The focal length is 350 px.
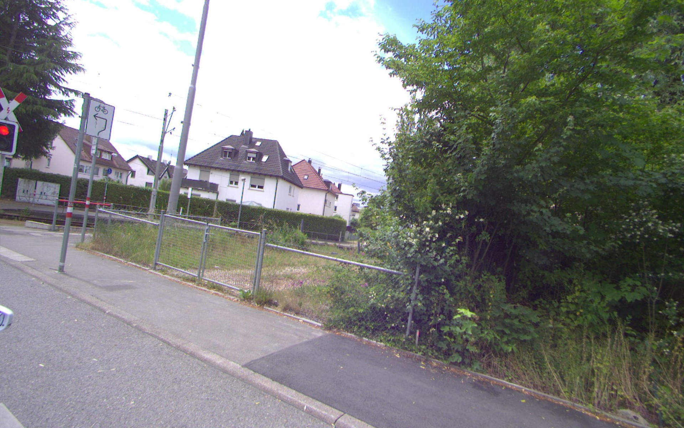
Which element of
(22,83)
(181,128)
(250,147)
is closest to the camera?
(181,128)

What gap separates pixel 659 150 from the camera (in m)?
4.74

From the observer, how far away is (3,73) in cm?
2108

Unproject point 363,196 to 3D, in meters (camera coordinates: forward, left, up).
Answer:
(5.12, -0.30, 0.38)

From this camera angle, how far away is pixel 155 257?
8338 mm

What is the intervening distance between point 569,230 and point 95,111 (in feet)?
25.0

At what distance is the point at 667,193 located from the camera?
4151mm

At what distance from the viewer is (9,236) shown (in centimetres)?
963

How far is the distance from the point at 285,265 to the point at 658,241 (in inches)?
331

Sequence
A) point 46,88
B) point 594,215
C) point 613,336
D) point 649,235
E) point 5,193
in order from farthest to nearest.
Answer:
point 46,88 → point 5,193 → point 594,215 → point 613,336 → point 649,235

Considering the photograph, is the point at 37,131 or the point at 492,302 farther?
the point at 37,131

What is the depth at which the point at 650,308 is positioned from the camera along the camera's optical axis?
519 centimetres

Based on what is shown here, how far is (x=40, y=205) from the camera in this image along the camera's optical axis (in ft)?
71.3

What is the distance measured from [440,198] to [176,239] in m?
8.28

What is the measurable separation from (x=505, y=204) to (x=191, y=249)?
7941mm

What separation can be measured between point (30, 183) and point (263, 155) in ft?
78.2

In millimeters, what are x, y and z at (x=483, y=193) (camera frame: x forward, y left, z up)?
(4463, -1780, 367)

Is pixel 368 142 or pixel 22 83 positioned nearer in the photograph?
pixel 368 142

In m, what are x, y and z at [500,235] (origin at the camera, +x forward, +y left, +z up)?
(4.96, -2.22, -0.16)

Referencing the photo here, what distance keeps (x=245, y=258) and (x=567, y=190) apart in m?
8.44

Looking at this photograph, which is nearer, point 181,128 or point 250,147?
point 181,128

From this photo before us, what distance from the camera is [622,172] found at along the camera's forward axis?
4.31 m

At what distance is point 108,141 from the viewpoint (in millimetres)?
6550
